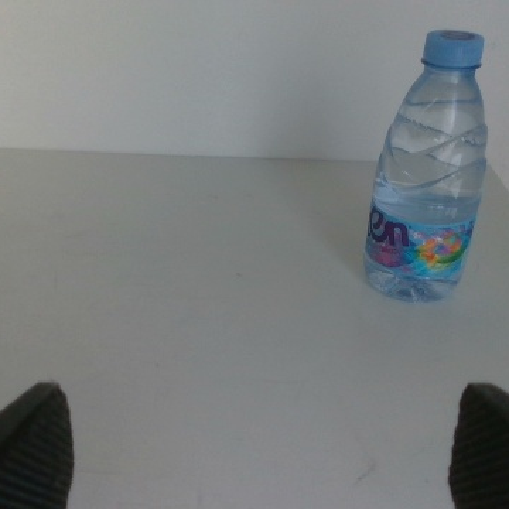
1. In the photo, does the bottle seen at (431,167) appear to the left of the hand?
no
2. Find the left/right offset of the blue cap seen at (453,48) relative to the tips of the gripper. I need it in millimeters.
right: 111 millimeters
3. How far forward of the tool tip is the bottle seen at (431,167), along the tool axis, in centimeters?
roughly 27.5 centimeters
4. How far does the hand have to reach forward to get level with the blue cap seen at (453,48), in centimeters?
roughly 26.3 centimeters
